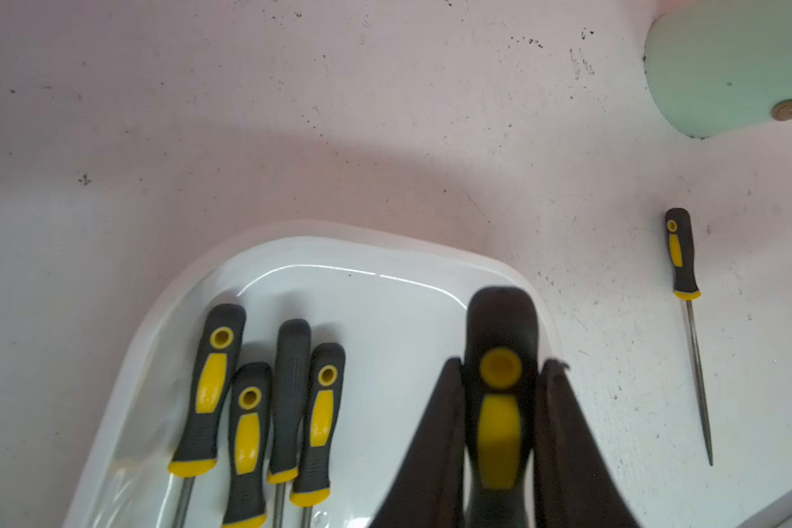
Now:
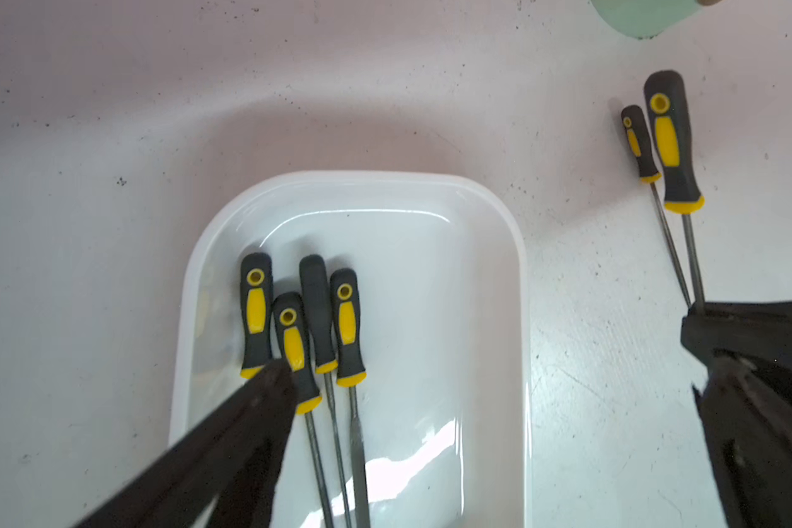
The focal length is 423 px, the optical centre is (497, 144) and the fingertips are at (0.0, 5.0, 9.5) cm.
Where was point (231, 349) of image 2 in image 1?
[166, 429]
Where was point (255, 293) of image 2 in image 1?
[216, 358]
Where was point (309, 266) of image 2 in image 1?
[291, 336]
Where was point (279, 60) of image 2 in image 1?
[310, 76]
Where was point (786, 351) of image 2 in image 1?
out of view
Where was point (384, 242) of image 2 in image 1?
[387, 317]
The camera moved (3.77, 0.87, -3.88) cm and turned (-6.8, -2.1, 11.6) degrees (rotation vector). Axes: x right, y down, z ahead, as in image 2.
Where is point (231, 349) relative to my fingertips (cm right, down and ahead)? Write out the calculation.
Same point in image 1: (166, 429)
Lens distortion: small
Without the rotation = (166, 429) rotated by (6.8, 2.1, -11.6) degrees = (266, 407)
Parallax in y = 407 - 349 = 58 px
Pixels from centre = 407 - 144 = 263 px
Depth = (focal length * move down - pixels from centre * move ahead) / parallax = (423 * 0.87 - 263 * (-3.88)) / 58 = (368.01 - (-1020.44)) / 58 = 1388.45 / 58 = 23.9 cm
Right of the camera ~ -15.0 cm
Down from the camera ~ 10.9 cm
From the fingertips = (right, down, depth) - fingertips = (-15.0, 10.9, 23.9) - (0.0, 5.0, 9.5) = (-15.0, 5.9, 14.4) cm
Would closing now pinch that exact spot? no
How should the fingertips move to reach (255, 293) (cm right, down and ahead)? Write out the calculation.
Same point in image 1: (216, 358)
Lens distortion: small
Without the rotation = (216, 358) rotated by (6.8, 2.1, -11.6) degrees = (292, 340)
Parallax in y = 340 - 293 = 47 px
Pixels from centre = 340 - 144 = 196 px
Depth = (focal length * move down - pixels from centre * move ahead) / parallax = (423 * 0.87 - 196 * (-3.88)) / 47 = (368.01 - (-760.48)) / 47 = 1128.49 / 47 = 24.0 cm
Right of the camera ~ -13.8 cm
Down from the camera ~ 7.9 cm
From the fingertips = (right, down, depth) - fingertips = (-13.8, 7.9, 24.0) - (0.0, 5.0, 9.5) = (-13.8, 2.9, 14.5) cm
Would closing now pinch that exact spot? no
